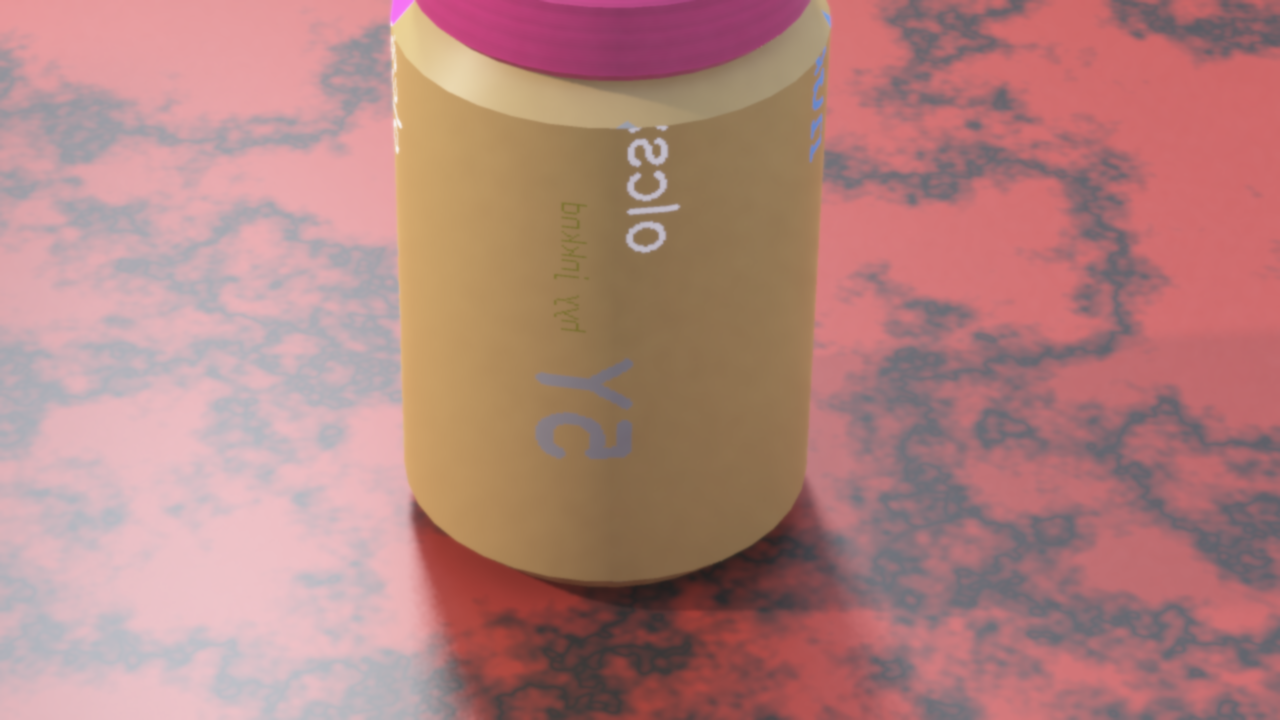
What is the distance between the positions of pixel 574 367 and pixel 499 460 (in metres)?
0.02

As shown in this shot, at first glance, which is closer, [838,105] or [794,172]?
[794,172]

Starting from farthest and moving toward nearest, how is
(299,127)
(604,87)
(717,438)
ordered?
(299,127) > (717,438) > (604,87)

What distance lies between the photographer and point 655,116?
1.575 ft

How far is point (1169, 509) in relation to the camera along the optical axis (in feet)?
1.82

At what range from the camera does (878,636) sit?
0.53 m

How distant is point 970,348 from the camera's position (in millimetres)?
590

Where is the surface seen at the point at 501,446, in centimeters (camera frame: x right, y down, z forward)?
(-2.1, 1.3, 51.7)

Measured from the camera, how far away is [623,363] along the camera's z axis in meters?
0.50

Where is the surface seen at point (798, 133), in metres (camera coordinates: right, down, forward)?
(0.023, -0.033, 0.498)

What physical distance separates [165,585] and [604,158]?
10.8cm

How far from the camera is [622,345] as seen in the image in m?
0.50

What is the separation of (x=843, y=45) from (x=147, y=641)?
0.22 meters

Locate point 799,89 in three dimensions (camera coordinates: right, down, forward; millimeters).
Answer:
(23, -39, 493)

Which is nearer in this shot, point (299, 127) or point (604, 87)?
point (604, 87)

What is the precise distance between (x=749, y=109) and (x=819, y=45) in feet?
0.06

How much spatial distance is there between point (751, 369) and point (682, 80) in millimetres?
53

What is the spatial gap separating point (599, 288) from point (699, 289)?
0.59 inches

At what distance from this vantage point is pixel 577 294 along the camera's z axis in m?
0.50

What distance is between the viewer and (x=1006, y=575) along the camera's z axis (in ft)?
1.77

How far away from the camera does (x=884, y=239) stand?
61.8 cm

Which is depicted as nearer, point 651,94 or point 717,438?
point 651,94

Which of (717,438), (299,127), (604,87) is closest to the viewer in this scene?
(604,87)
